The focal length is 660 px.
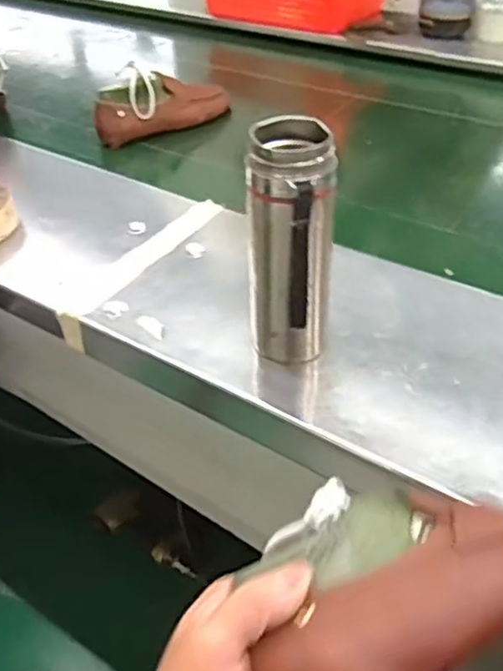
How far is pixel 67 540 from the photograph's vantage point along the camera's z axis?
1.309 meters

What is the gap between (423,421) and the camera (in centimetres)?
54.1

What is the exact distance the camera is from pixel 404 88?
1423 mm

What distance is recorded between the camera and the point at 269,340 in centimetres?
59.6

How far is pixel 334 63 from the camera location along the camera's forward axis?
58.29 inches

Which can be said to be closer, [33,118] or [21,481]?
[33,118]

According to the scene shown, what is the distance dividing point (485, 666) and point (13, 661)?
32.13 inches

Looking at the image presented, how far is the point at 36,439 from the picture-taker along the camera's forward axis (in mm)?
1368

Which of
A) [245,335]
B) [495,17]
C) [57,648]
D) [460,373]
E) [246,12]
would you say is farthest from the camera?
[246,12]

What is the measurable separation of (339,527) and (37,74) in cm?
111.7

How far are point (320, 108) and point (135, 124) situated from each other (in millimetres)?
657

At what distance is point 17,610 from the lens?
4.039 feet

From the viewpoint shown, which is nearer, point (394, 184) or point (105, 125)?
point (105, 125)

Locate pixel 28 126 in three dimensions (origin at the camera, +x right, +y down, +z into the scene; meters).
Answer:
(-0.410, -0.385, 1.213)

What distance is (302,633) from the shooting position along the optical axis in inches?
12.86

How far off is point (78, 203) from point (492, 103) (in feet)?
2.800

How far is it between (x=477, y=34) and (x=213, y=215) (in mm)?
888

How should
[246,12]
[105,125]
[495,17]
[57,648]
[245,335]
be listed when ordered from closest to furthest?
[245,335], [105,125], [57,648], [495,17], [246,12]

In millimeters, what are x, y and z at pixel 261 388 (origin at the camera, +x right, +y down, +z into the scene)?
(9, 49, 615)

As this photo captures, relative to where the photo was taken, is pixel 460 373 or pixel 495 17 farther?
pixel 495 17

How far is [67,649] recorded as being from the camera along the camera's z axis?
1.194 m

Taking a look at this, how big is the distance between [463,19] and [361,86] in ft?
0.830

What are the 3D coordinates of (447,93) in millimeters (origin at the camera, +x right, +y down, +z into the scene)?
(411, -506, 1369)
